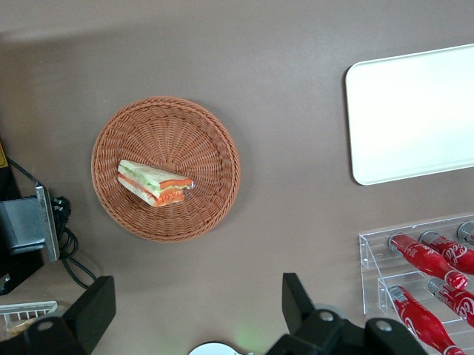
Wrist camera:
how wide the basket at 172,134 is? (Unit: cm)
29.1 cm
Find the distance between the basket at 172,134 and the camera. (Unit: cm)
60.2 cm
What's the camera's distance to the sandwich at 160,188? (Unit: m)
0.519 m
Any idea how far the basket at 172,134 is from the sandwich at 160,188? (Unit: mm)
138 mm
